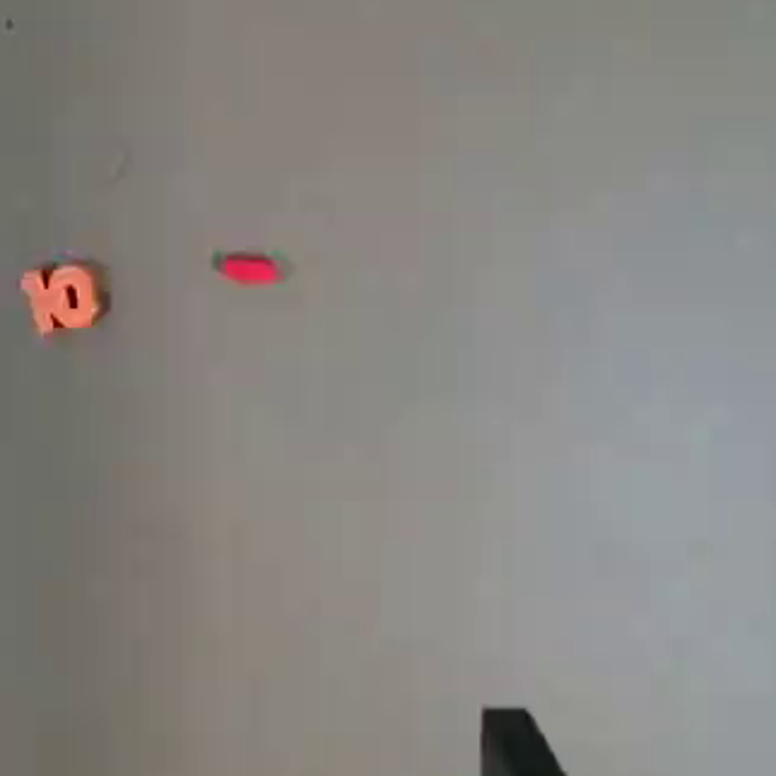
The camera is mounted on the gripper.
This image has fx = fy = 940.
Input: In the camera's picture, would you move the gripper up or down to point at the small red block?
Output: up
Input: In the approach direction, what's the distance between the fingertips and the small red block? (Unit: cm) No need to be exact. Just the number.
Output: 40
